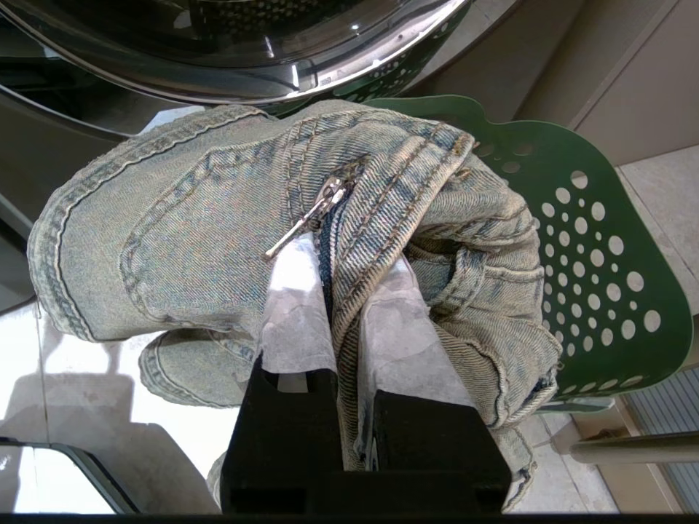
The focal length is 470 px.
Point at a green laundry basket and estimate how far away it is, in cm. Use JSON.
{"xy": [617, 310], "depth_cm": 47.0}
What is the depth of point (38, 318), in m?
0.710
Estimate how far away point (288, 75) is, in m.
0.416
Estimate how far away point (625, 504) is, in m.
0.596
